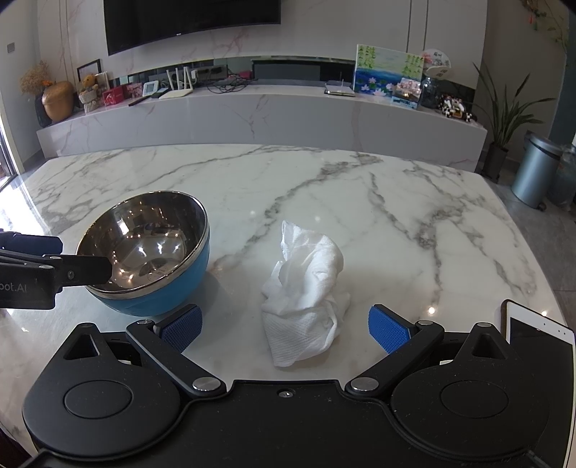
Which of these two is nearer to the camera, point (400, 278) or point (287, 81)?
point (400, 278)

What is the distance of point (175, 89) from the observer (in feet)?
4.628

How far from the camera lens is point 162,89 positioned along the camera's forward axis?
1.410m

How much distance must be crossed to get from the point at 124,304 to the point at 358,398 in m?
0.175

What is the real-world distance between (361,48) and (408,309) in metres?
1.468

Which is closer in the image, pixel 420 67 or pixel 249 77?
pixel 420 67

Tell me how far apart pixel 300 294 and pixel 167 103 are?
1556mm

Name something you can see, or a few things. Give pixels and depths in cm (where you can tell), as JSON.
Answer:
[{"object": "crumpled white paper towel", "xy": [306, 288], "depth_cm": 20.7}, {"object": "white-framed tablet", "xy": [536, 334]}, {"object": "long marble console", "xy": [252, 115], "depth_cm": 132.1}, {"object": "bowl", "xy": [144, 252], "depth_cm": 23.6}, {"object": "metal bin", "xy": [532, 172]}]

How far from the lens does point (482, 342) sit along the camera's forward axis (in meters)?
0.071

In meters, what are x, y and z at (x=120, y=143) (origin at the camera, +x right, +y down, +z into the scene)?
(-1.141, -0.683, 1.512)

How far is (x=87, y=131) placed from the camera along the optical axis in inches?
57.96

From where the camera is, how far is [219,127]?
4.556 feet

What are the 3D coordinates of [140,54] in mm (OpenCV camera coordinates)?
(-981, -1263, 1284)

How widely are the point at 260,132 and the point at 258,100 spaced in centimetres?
18.8

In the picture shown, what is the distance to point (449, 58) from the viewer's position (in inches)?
41.79

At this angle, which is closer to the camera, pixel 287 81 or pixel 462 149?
pixel 462 149

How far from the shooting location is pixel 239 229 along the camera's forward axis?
317 millimetres

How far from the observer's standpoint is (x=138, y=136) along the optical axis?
4.837 ft
